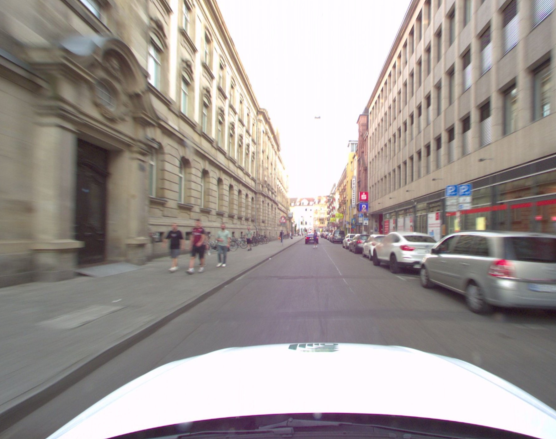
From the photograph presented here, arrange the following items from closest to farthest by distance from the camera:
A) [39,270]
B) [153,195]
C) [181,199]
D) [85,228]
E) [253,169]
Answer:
[39,270] < [85,228] < [153,195] < [181,199] < [253,169]

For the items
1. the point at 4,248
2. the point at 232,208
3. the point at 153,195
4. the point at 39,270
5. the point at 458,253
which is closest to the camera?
the point at 458,253

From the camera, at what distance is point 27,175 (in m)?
8.07

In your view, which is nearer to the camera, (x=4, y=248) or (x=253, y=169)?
(x=4, y=248)

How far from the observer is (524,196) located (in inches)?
475

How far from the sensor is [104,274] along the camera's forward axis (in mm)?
9450

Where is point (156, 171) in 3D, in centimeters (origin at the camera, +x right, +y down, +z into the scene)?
(-596, -235, 1606)

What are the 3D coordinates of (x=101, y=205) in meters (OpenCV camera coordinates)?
(-5.93, -0.44, 11.16)

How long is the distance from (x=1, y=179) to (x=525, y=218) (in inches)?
683

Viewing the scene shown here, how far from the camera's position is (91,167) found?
417 inches

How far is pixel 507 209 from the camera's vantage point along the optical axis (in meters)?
11.4

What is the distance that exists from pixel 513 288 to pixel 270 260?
13562mm

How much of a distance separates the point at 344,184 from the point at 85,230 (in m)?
61.4

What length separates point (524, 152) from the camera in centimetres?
1048

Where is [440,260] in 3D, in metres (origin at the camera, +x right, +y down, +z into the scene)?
(3.96, 0.98, 6.95)

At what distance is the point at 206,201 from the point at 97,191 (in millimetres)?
11369

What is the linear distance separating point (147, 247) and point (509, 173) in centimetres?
1496

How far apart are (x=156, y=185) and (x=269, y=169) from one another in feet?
108

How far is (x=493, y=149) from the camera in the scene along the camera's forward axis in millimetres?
12416

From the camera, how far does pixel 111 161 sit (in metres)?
11.4

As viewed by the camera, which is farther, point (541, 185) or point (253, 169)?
point (253, 169)

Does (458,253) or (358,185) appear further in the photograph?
(358,185)

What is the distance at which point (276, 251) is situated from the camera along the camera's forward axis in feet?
78.2
